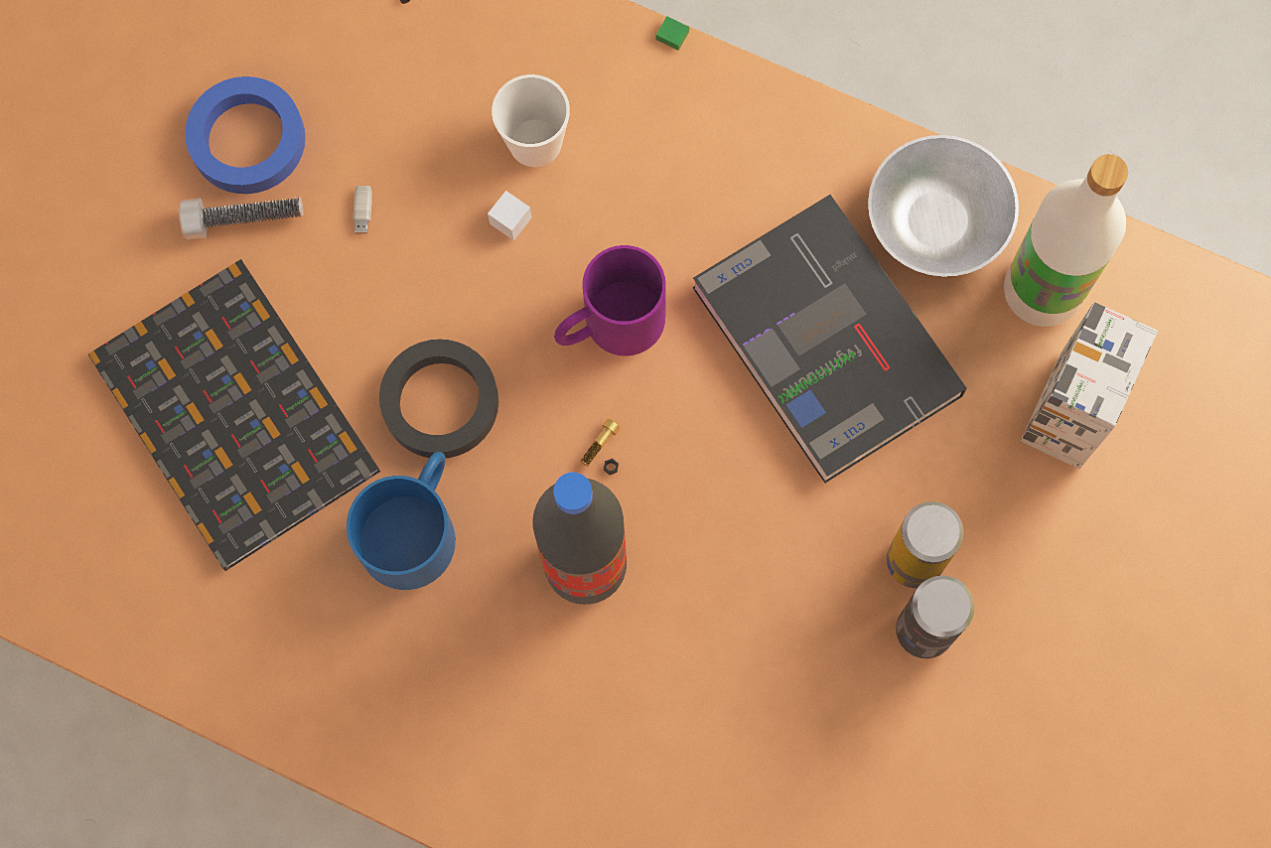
Question: How far from the camera would you say pixel (231, 552) is? Report lengths in m. Roughly is fine. Tell me briefly.
Answer: Depth: 1.9 m.

Question: How far from the camera would you say the bottle @ (581, 538) is? Report lengths in m. Roughly is fine. Tell me briefly.
Answer: Depth: 1.7 m.

Question: How far from the camera would you say pixel (984, 143) is? Report lengths in m. Roughly is fine. Tell me briefly.
Answer: Depth: 2.9 m.

Question: How far from the camera would you say the bowl @ (943, 206) is? Report lengths in m. Roughly is fine. Tell me briefly.
Answer: Depth: 2.0 m.

Question: How far from the camera would you say pixel (958, 128) is? Report lengths in m. Roughly is fine. Tell me briefly.
Answer: Depth: 2.9 m.

